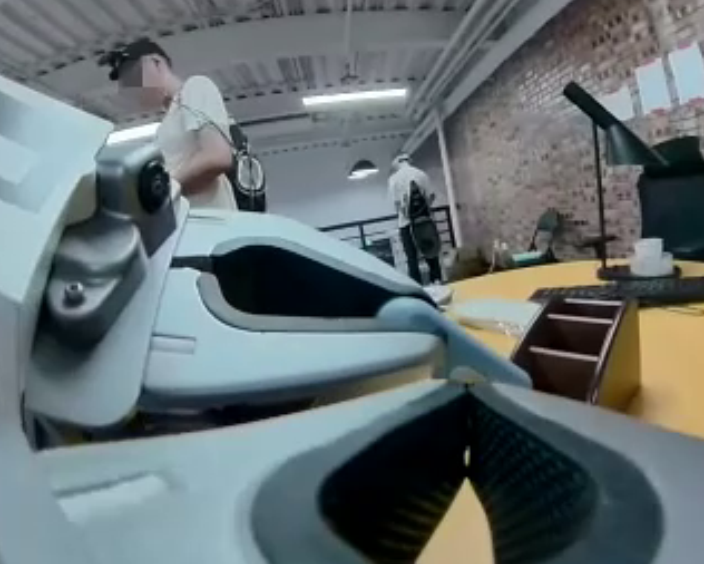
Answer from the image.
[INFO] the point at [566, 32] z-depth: 1.7 metres
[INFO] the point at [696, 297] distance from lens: 0.4 metres
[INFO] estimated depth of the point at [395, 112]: 4.7 metres
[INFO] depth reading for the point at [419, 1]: 2.5 metres
